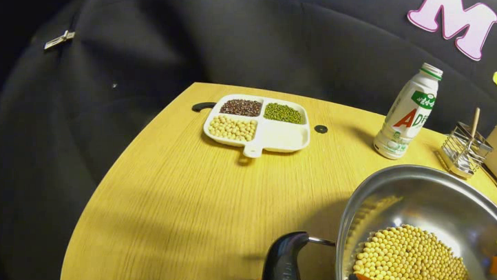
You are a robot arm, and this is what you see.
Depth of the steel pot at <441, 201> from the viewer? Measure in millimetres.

approximately 171 millimetres

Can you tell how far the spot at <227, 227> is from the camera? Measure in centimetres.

approximately 19.2 centimetres

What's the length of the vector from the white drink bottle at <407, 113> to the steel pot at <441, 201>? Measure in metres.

approximately 0.174 metres

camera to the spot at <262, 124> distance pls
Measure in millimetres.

approximately 332 millimetres

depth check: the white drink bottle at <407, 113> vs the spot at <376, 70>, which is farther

the spot at <376, 70>

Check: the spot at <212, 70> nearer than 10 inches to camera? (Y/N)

N

